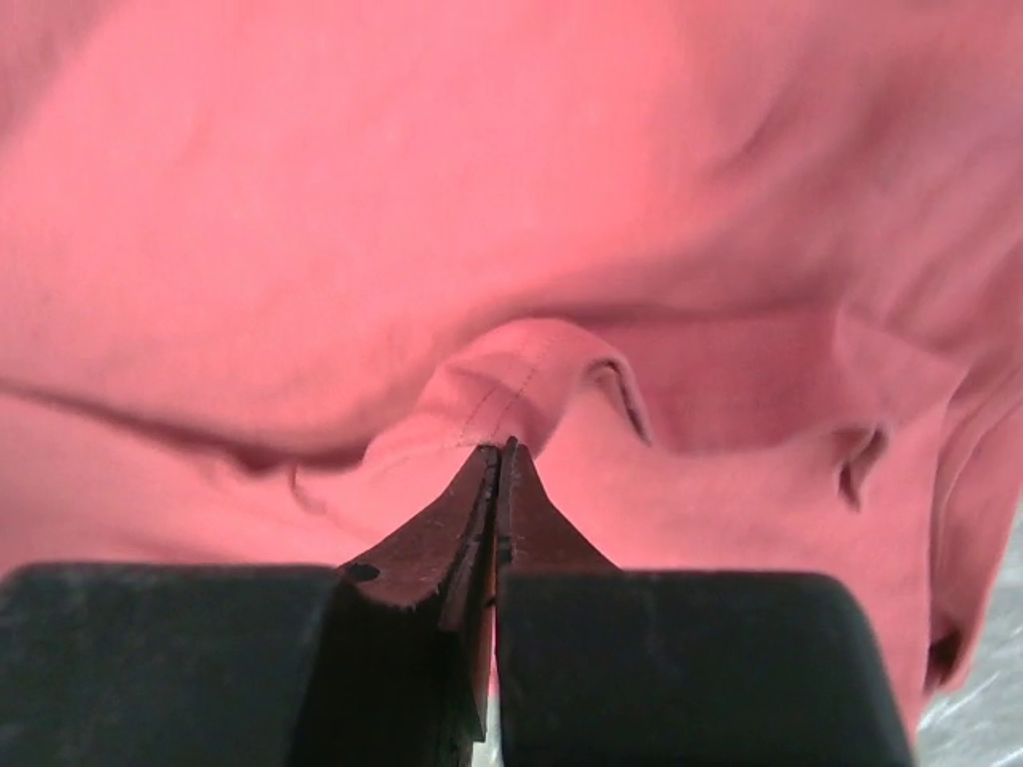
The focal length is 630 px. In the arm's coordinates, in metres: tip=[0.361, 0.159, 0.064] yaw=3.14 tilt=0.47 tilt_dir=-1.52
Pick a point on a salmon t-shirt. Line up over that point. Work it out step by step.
Salmon t-shirt: pixel (694, 248)
Where the gripper would land: (506, 428)
Error right in the picture ≈ 0.052 m
Error up in the picture ≈ 0.039 m
Picture right, in the arm's axes = (cos(yaw), sin(yaw)) = (cos(3.14), sin(3.14)) = (-1.000, 0.002)
Picture up, in the arm's axes = (-sin(yaw), cos(yaw)) = (-0.002, -1.000)
Move = error right × picture right + error up × picture up = 0.052 × (-1.000, 0.002) + 0.039 × (-0.002, -1.000) = (-0.052, -0.039) m
Target = tip + move = (0.361, 0.159) + (-0.052, -0.039) = (0.309, 0.120) m
Length of the move = √((-0.052)² + (-0.039)²) = 0.065 m
Lined up before moving (within 0.02 m)? 0.065 ≥ 0.02, so no
